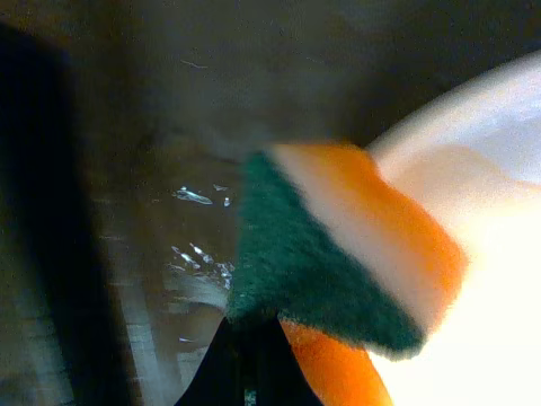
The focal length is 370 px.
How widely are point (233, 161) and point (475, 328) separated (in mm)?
96

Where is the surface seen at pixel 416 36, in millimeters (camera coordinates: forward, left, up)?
(102, -40, 46)

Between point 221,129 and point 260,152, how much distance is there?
0.053 feet

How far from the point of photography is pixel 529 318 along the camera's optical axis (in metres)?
0.116

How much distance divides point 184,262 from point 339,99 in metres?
0.083

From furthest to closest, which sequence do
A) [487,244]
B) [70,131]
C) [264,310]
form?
[70,131] → [487,244] → [264,310]

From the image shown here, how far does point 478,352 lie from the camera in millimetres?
123

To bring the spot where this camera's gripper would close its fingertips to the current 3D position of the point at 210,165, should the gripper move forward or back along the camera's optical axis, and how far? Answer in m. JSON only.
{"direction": "forward", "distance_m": 0.034}

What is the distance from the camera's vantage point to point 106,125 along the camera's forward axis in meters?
0.130

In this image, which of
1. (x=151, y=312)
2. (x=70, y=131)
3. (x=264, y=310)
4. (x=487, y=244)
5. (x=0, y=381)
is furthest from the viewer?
(x=0, y=381)

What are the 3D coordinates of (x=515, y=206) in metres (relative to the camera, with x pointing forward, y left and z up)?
(0.107, -0.070, -0.001)

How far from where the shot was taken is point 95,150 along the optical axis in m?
0.133

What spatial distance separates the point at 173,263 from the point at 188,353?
0.042m

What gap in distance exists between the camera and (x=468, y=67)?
0.330 ft

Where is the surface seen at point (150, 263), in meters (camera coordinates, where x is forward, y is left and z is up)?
(0.146, 0.049, -0.024)

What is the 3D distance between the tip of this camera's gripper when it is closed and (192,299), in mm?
58

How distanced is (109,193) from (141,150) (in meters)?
0.021

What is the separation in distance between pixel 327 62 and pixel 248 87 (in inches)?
1.01

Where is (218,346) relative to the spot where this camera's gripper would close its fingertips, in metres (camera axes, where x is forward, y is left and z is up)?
(-0.021, 0.006, 0.005)

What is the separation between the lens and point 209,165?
12.9cm

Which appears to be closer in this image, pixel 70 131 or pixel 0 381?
pixel 70 131

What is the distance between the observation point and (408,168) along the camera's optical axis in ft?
0.365

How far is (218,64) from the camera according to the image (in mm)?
118

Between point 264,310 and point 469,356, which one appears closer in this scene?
point 264,310

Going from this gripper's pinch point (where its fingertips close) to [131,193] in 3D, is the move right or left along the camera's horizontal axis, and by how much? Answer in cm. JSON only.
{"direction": "left", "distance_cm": 4.8}

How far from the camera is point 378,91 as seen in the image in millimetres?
108

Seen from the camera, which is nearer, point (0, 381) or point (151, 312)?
point (151, 312)
